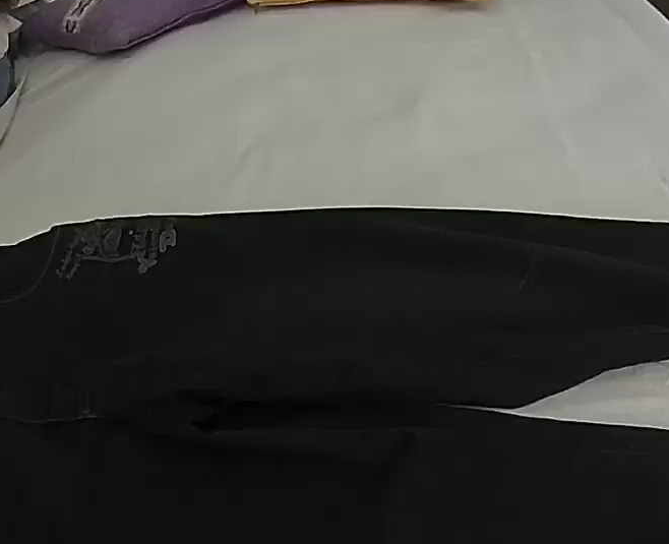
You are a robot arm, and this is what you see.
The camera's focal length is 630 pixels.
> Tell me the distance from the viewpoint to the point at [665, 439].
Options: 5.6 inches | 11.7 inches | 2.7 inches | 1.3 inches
11.7 inches
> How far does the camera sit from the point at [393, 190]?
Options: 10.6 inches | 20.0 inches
20.0 inches
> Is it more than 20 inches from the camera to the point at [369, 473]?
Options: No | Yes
No
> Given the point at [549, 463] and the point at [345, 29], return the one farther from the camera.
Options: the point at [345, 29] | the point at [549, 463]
the point at [345, 29]
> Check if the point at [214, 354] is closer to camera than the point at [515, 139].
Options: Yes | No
Yes
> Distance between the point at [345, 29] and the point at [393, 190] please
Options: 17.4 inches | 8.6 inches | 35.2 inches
17.4 inches
